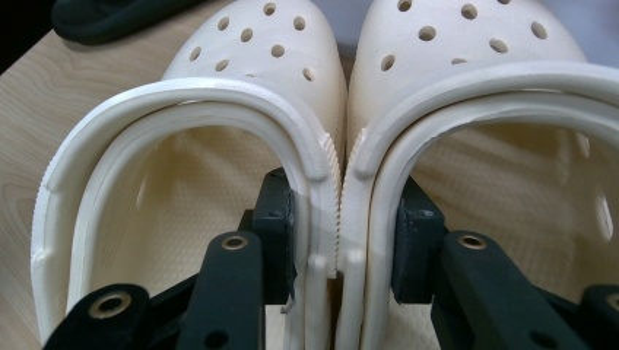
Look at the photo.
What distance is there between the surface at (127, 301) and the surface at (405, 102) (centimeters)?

The distance is about 7.2 centimeters.

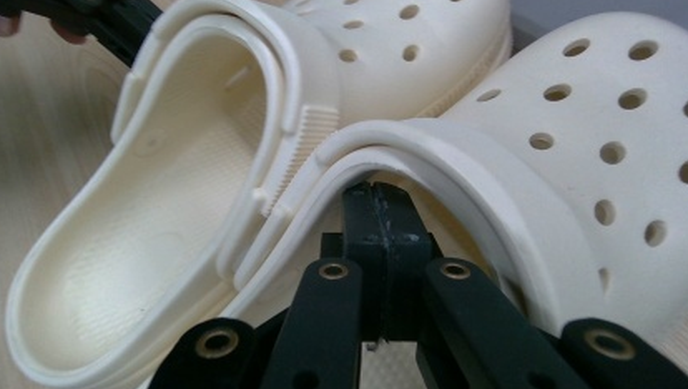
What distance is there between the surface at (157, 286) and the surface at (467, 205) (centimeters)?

The distance is about 14.9 centimeters.

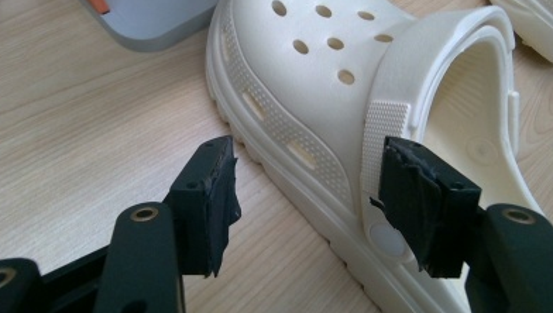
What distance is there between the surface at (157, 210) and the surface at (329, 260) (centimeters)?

The distance is about 12.9 centimeters.

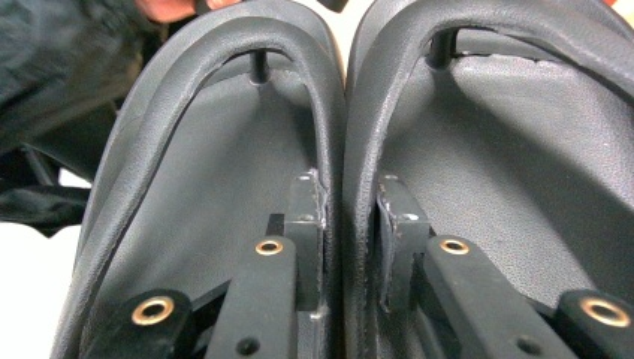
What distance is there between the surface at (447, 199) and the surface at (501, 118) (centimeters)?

The distance is about 5.8 centimeters.

